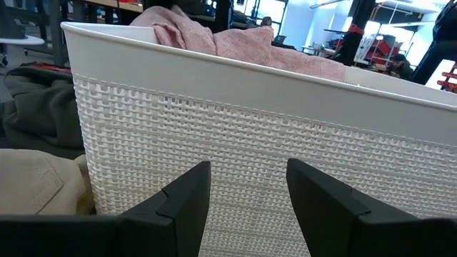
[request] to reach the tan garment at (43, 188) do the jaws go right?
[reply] no
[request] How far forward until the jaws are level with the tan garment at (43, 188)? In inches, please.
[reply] 1.2 inches in the pointing direction.
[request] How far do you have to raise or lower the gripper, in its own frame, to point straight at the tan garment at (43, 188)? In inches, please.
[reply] It's 1.2 inches down.
